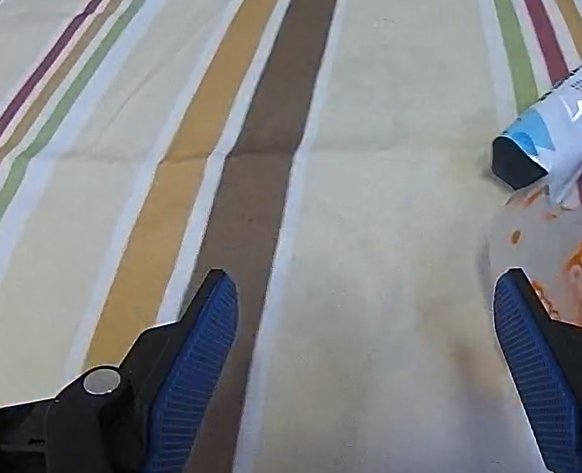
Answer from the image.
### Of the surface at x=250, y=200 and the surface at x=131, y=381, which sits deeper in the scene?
surface at x=250, y=200

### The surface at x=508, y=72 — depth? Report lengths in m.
0.229

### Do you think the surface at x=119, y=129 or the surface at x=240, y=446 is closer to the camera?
surface at x=240, y=446

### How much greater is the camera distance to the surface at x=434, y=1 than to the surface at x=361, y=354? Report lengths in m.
0.112

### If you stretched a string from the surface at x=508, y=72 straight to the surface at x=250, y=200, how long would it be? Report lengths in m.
0.141

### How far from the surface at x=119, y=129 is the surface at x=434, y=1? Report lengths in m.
0.194

